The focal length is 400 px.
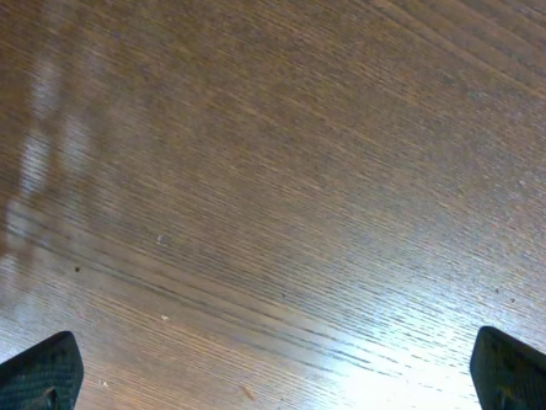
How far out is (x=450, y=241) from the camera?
191 mm

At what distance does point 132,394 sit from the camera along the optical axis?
236mm

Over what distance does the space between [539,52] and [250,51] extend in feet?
0.391

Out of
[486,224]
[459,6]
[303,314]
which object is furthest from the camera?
[303,314]

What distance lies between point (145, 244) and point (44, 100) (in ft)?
0.266

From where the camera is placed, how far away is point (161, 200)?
0.639ft

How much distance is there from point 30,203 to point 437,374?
232mm

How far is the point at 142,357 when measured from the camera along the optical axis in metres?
0.227

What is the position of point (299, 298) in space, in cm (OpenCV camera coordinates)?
(1.4, 4.9, 20.7)

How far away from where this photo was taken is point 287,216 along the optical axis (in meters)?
0.193

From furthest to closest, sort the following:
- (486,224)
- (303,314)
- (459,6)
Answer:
1. (303,314)
2. (486,224)
3. (459,6)

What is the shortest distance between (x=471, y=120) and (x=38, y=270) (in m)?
0.227

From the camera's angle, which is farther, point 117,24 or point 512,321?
point 512,321

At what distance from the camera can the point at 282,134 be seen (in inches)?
7.11

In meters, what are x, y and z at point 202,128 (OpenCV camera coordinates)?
(-0.032, -0.035, 0.182)

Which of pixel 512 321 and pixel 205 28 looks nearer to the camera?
pixel 205 28

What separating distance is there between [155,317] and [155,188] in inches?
2.87

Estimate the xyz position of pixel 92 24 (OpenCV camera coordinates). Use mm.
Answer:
(-77, -77, 172)

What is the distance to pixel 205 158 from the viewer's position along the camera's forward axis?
18.7cm

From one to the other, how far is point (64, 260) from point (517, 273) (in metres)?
0.231

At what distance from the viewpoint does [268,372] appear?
22.3cm

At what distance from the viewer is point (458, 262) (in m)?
0.194

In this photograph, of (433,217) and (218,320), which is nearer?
(433,217)
